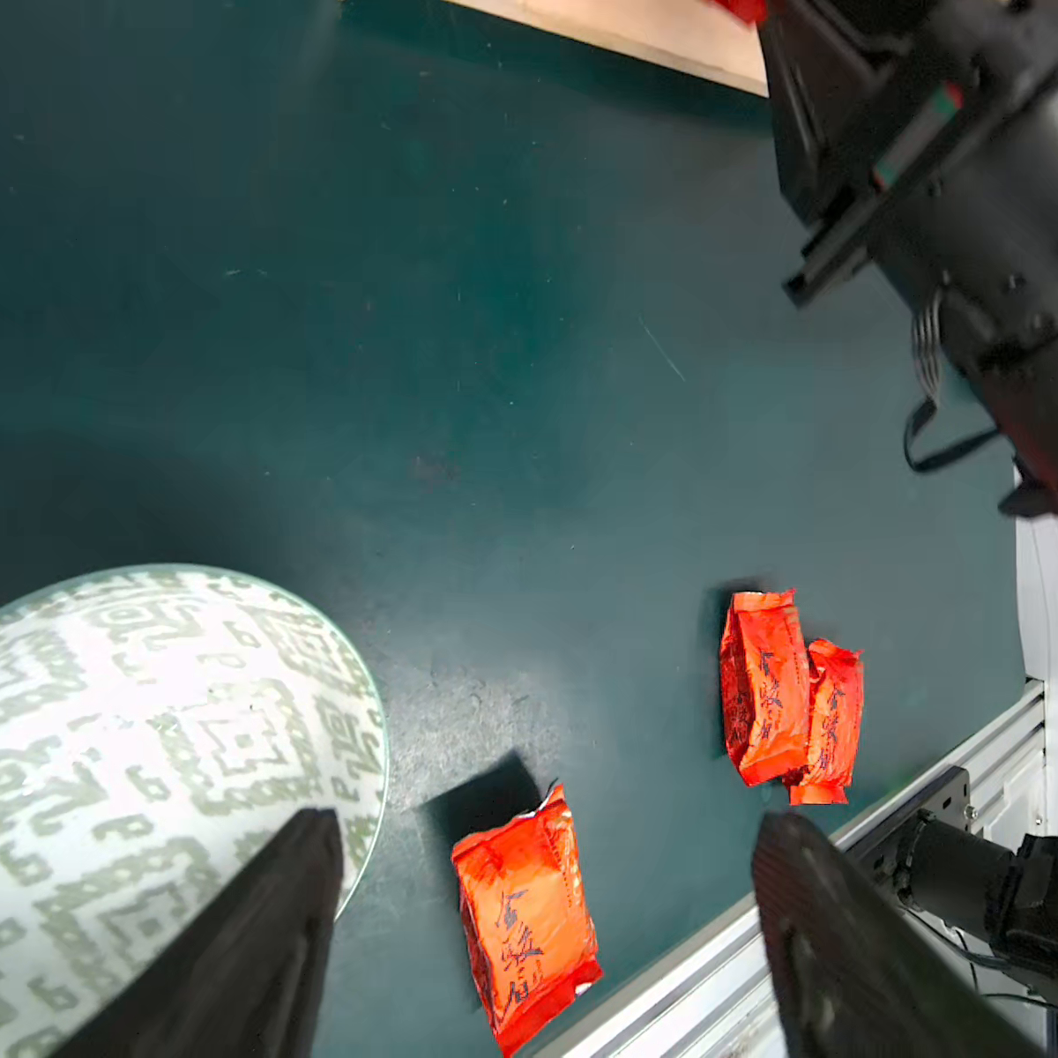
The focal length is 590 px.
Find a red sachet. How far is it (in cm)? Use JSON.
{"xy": [527, 920], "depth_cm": 24.0}
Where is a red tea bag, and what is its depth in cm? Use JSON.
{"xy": [838, 674], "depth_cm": 37.0}
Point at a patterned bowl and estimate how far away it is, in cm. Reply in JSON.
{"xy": [86, 758], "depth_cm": 17.2}
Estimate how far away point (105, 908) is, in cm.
16.8
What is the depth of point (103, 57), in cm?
18.2
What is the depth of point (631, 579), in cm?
30.4
